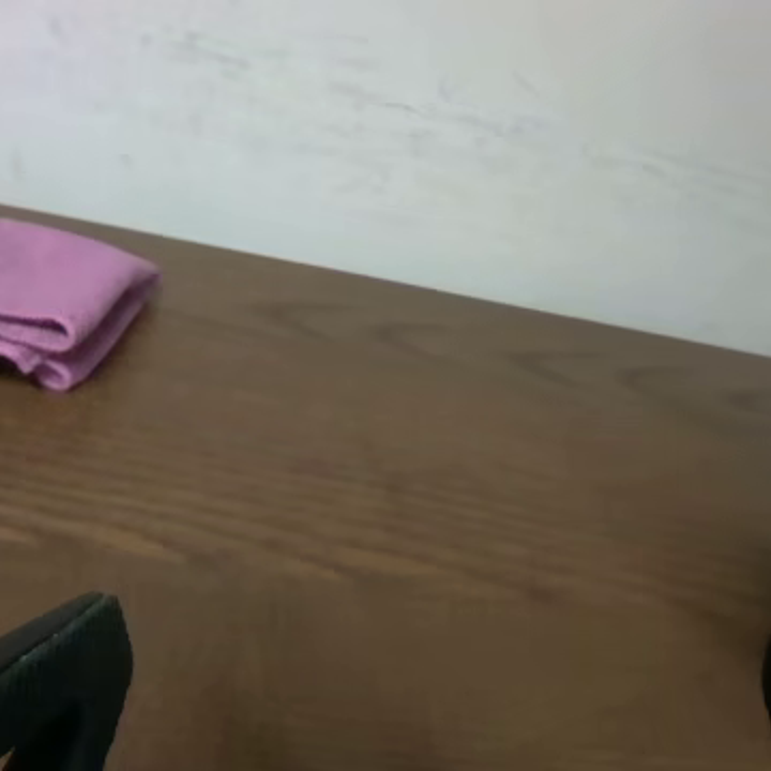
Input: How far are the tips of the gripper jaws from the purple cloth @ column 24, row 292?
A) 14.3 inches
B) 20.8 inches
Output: A
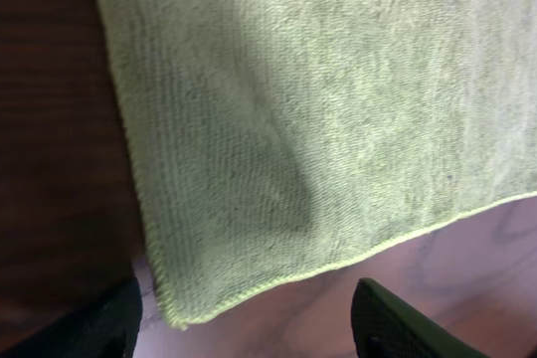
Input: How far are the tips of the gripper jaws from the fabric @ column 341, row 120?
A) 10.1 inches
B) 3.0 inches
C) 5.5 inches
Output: B
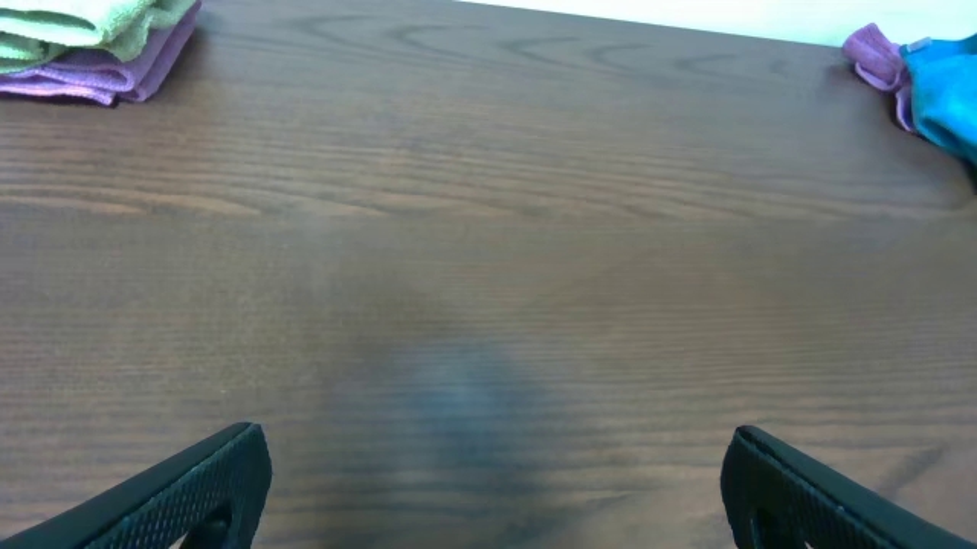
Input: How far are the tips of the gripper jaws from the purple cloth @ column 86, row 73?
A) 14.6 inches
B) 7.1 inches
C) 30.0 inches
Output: A
